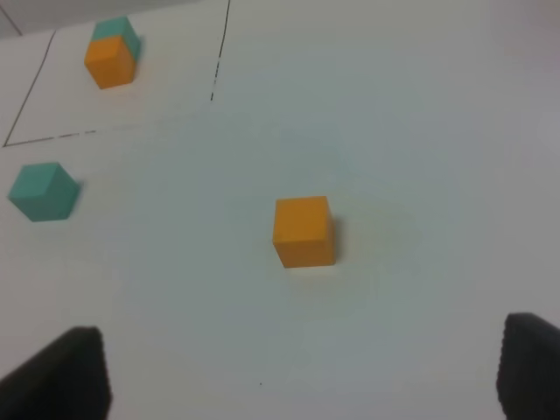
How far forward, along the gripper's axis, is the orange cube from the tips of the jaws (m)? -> I'd say 0.244 meters.
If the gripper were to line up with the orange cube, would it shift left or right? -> Right, that's it.
